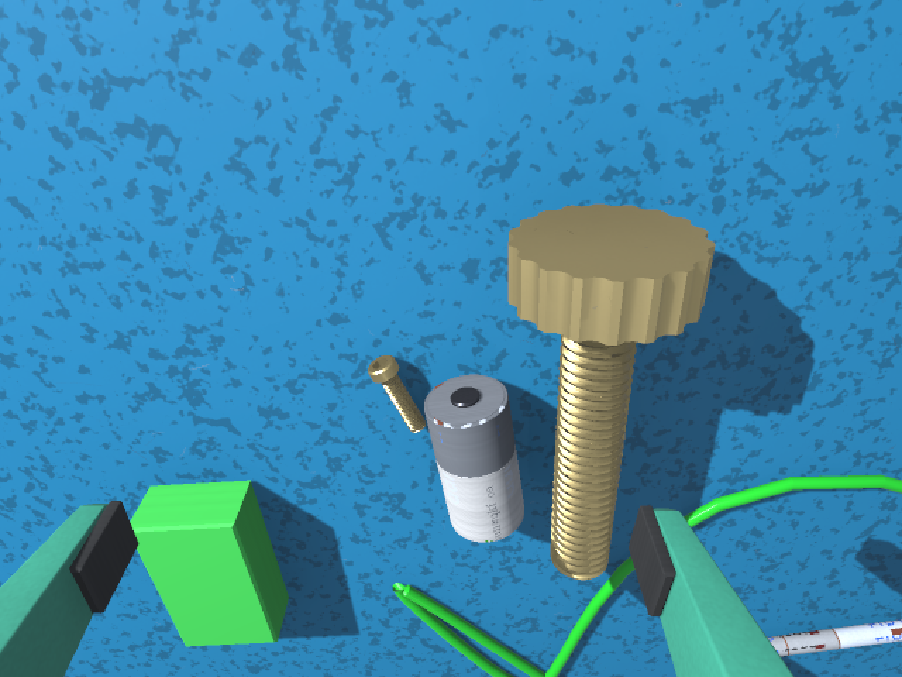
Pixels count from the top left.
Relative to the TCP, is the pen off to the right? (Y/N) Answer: Y
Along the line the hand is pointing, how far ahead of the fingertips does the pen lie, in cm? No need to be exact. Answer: Approximately 7 centimetres.
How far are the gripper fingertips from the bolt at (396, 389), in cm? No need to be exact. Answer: 8 centimetres.
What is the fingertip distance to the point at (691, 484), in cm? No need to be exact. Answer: It's 15 centimetres.
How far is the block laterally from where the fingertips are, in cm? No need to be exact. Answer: For the block: 7 centimetres left.
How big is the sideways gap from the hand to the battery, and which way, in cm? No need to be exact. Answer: Estimate: 2 centimetres right.
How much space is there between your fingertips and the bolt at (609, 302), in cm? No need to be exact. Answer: About 6 centimetres straight-line.
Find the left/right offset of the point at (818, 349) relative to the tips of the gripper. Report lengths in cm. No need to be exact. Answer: 13 centimetres right to line up with the point at (818, 349).
